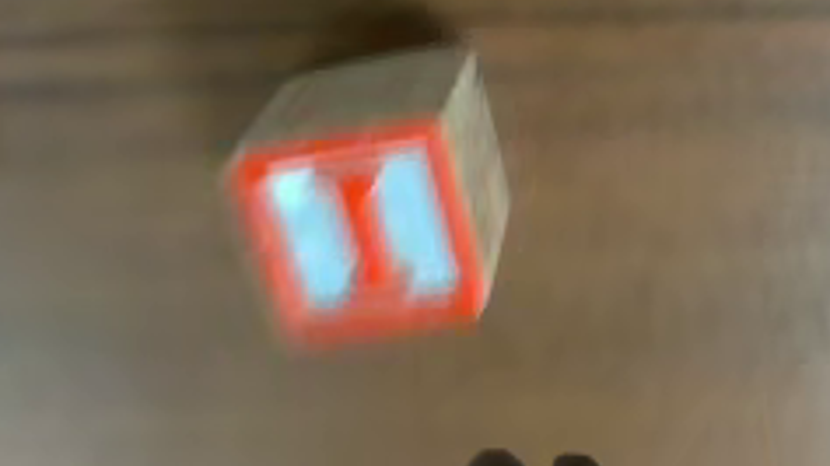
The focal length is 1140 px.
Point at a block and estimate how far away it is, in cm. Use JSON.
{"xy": [365, 169], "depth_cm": 15.2}
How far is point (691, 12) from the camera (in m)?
0.173
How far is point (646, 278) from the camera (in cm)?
18.9
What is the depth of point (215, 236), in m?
0.193
